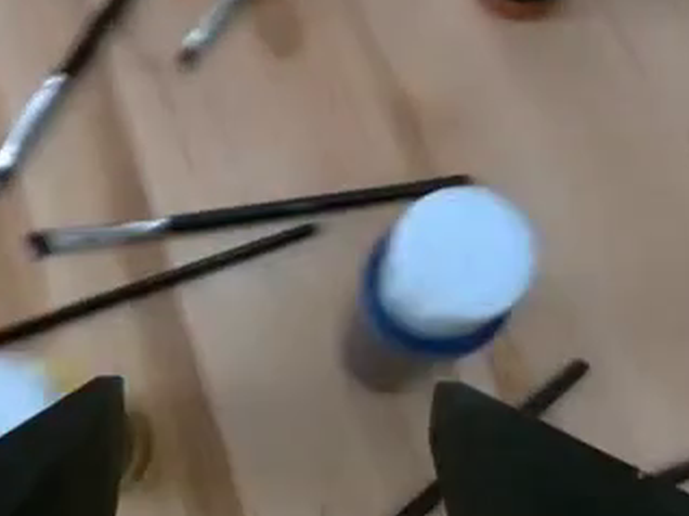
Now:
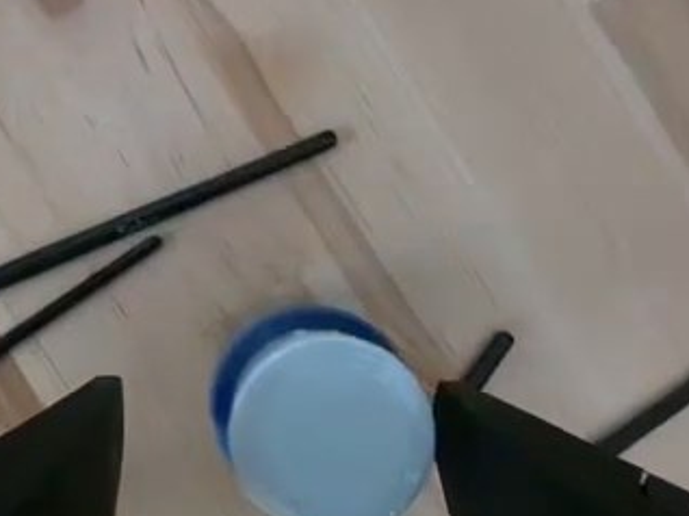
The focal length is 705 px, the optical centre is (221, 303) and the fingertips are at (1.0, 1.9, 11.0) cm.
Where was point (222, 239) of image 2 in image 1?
[360, 238]
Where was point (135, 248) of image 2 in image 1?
[292, 229]
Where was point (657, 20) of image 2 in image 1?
out of view
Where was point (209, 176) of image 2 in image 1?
[362, 187]
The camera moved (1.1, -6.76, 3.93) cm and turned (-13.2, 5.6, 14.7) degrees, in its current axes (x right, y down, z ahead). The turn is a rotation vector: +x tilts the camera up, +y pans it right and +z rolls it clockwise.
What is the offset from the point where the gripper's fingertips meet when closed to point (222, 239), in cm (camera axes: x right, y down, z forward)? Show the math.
Match in image 1: (360, 238)
Lens distortion: small
Without the rotation = (360, 238) rotated by (13.2, -5.6, -14.7) degrees = (252, 45)
Shift in y = 45 - 239 = -194 px
Pixels from centre = 45 - 303 = -258 px
Depth = (focal length * move down - pixels from centre * move ahead) / shift = (705 * (-6.76) - (-258) * 3.93) / (-194) = (-4765.8 - (-1013.94)) / (-194) = -3751.86 / (-194) = 19.3 cm
Right of the camera = (x - centre x) * depth / focal length = (222 - 221) * 19.3 / 705 = 0.0 cm
Down from the camera = (y - centre y) * depth / focal length = (239 - 303) * 19.3 / 705 = -1.8 cm
Offset = (right, down, depth) - fingertips = (0.0, -1.8, 19.3) - (1.0, 1.9, 11.0) = (-1.0, -3.7, 8.3) cm
Would closing now pinch that exact spot? no
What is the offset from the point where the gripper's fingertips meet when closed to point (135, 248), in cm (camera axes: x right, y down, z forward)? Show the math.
Match in image 1: (292, 229)
Lens distortion: small
Without the rotation = (292, 229) rotated by (13.2, -5.6, -14.7) degrees = (182, 52)
Shift in y = 52 - 248 = -196 px
Pixels from centre = 52 - 303 = -251 px
Depth = (focal length * move down - pixels from centre * move ahead) / shift = (705 * (-6.76) - (-251) * 3.93) / (-196) = (-4765.8 - (-986.43)) / (-196) = -3779.37 / (-196) = 19.3 cm
Right of the camera = (x - centre x) * depth / focal length = (135 - 221) * 19.3 / 705 = -2.4 cm
Down from the camera = (y - centre y) * depth / focal length = (248 - 303) * 19.3 / 705 = -1.5 cm
Offset = (right, down, depth) - fingertips = (-2.4, -1.5, 19.3) - (1.0, 1.9, 11.0) = (-3.4, -3.4, 8.3) cm
Would closing now pinch that exact spot? no
